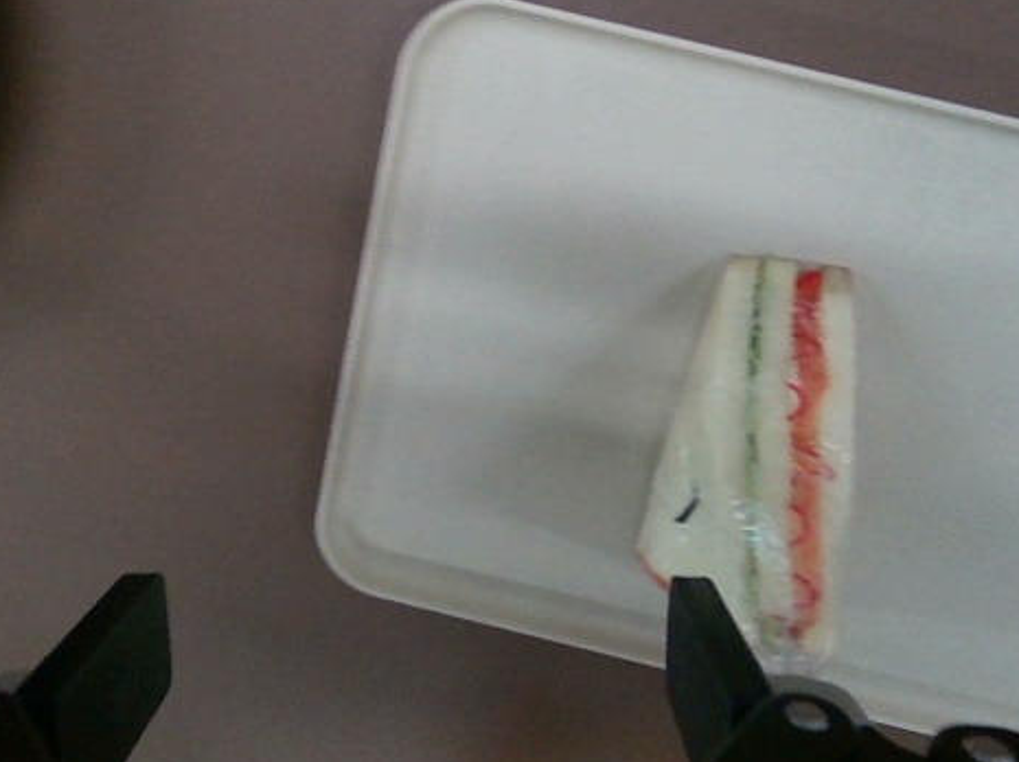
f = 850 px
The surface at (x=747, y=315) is 23 millimetres above the table.
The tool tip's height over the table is 199 millimetres.
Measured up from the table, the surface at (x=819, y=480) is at 69 millimetres.
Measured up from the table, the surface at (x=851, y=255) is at 0 millimetres.
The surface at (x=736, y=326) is 26 millimetres above the table.
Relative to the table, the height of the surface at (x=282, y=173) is 0 millimetres.
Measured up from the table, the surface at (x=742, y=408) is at 50 millimetres.
